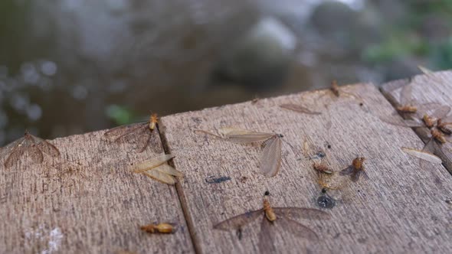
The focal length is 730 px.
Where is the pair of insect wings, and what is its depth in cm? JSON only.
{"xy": [276, 224], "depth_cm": 29.5}
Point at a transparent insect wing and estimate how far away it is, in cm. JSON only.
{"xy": [302, 213], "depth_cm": 29.8}
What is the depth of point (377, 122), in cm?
34.4
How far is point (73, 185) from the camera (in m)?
0.307
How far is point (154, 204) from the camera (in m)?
0.301
